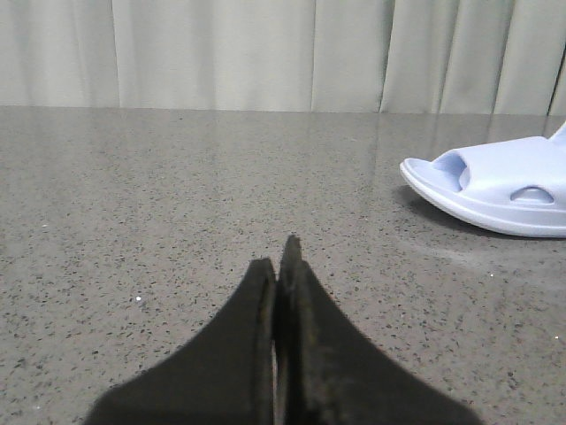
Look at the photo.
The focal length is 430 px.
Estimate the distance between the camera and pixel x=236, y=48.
27.5 inches
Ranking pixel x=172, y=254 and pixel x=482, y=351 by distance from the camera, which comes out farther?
pixel x=172, y=254
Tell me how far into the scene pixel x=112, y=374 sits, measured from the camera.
8.1 inches
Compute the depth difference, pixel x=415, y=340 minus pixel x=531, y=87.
-19.8 inches
